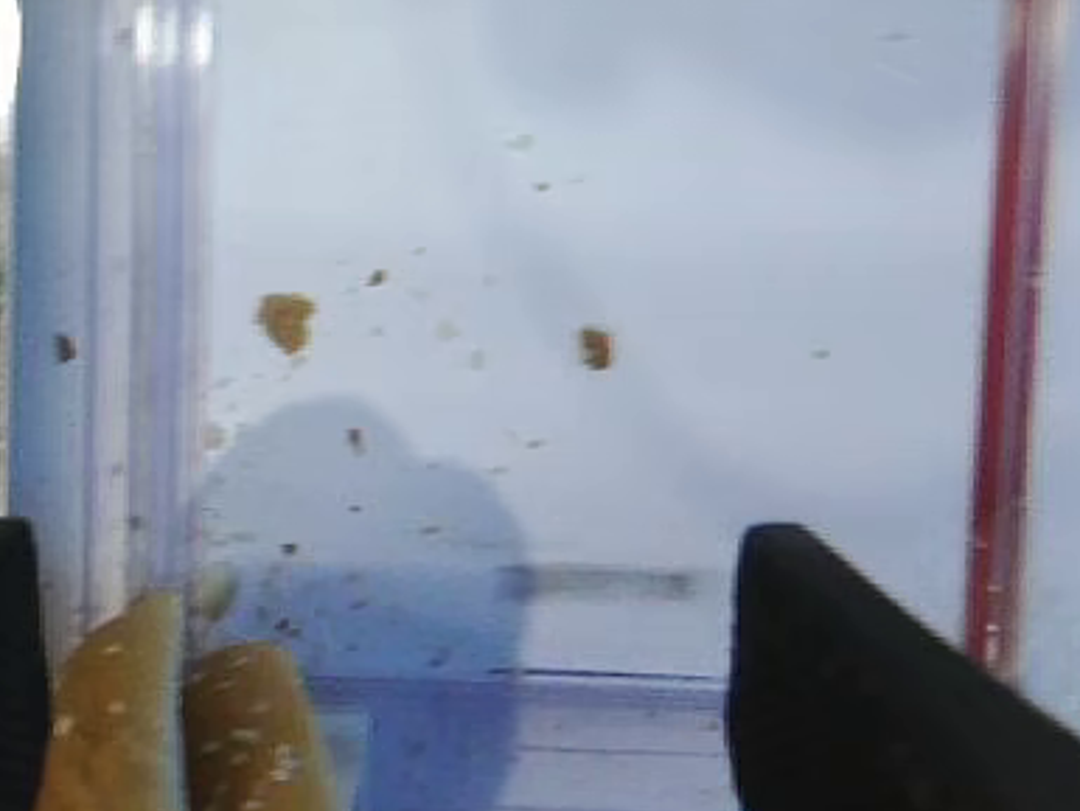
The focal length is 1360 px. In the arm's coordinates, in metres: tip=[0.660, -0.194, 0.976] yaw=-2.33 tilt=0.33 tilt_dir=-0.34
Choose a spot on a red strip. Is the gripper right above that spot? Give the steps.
Red strip: at (1022, 150)
Where the gripper would land: (490, 354)
Gap right in the image ≈ 0.101 m
Gap up in the image ≈ 0.042 m
Image right, in the arm's axes = (cos(yaw), sin(yaw)) = (cos(-2.33), sin(-2.33)) = (-0.688, -0.725)
Image up, in the arm's axes = (-sin(yaw), cos(yaw)) = (0.725, -0.688)
Move = gap right × image right + gap up × image up = 0.101 × (-0.688, -0.725) + 0.042 × (0.725, -0.688) = (-0.039, -0.102) m
New position = tip + move = (0.660, -0.194) + (-0.039, -0.102) = (0.621, -0.296) m
Distance to move = √((-0.039)² + (-0.102)²) = 0.109 m
Lined up (within 0.02 m)? 0.109 ≥ 0.02, so no
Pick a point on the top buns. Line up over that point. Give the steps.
Top buns: at (172, 787)
Where the gripper would land: (490, 354)
Gap right in the image ≈ -0.041 m
Gap up in the image ≈ -0.051 m
Image right, in the arm's axes = (cos(yaw), sin(yaw)) = (cos(-2.33), sin(-2.33)) = (-0.688, -0.725)
Image up, in the arm's axes = (-sin(yaw), cos(yaw)) = (0.725, -0.688)
Move = gap right × image right + gap up × image up = -0.041 × (-0.688, -0.725) + (-0.051) × (0.725, -0.688) = (-0.009, 0.065) m
New position = tip + move = (0.660, -0.194) + (-0.009, 0.065) = (0.651, -0.129) m
Distance to move = √((-0.009)² + 0.065²) = 0.066 m
Lined up to begin with (within 0.02 m)? 0.066 ≥ 0.02, so no
